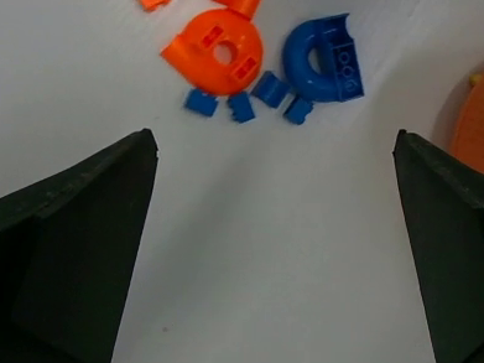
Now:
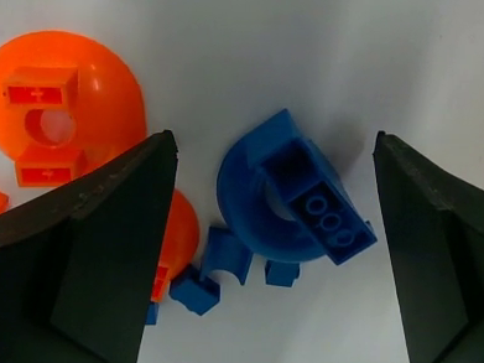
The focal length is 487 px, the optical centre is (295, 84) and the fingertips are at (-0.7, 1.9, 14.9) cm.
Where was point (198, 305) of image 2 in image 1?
[242, 114]
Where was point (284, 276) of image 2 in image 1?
[301, 112]
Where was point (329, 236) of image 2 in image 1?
[344, 80]
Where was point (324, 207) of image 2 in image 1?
[347, 60]
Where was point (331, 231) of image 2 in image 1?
[346, 77]
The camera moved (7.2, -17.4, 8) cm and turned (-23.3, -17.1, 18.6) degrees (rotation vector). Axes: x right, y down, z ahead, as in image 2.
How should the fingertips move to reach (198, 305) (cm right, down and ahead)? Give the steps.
Same point in image 1: (242, 114)
Lens distortion: small
With the camera's turn undone = (242, 114) rotated by (23.3, 17.1, -18.6) degrees = (368, -98)
Parallax in y = -98 - 305 = -403 px
Pixels from centre = -98 - 84 = -182 px
Depth = (focal length × move down - pixels from centre × move ahead) / parallax = (487 × (-17.4) - (-182) × 8) / (-403) = (-8473.8 - (-1456)) / (-403) = -7017.8 / (-403) = 17.4 cm
Right of the camera = (x - centre x) × depth / focal length = (198 - 295) × 17.4 / 487 = -3.5 cm
Down from the camera = (y - centre y) × depth / focal length = (305 - 84) × 17.4 / 487 = 7.9 cm
From the fingertips = (right, down, depth) - fingertips = (-3.5, 7.9, 17.4) - (-0.7, 1.9, 14.9) = (-2.8, 6.0, 2.5) cm
Between the fingers? no
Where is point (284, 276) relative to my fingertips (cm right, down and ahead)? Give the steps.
Same point in image 1: (301, 112)
Lens distortion: small
With the camera's turn undone = (301, 112) rotated by (23.3, 17.1, -18.6) degrees = (431, -125)
Parallax in y = -125 - 276 = -401 px
Pixels from centre = -125 - 84 = -209 px
Depth = (focal length × move down - pixels from centre × move ahead) / parallax = (487 × (-17.4) - (-209) × 8) / (-401) = (-8473.8 - (-1672)) / (-401) = -6801.8 / (-401) = 17.0 cm
Right of the camera = (x - centre x) × depth / focal length = (284 - 295) × 17.0 / 487 = -0.4 cm
Down from the camera = (y - centre y) × depth / focal length = (276 - 84) × 17.0 / 487 = 6.7 cm
From the fingertips = (right, down, depth) - fingertips = (-0.4, 6.7, 17.0) - (-0.7, 1.9, 14.9) = (0.3, 4.8, 2.1) cm
Between the fingers? no
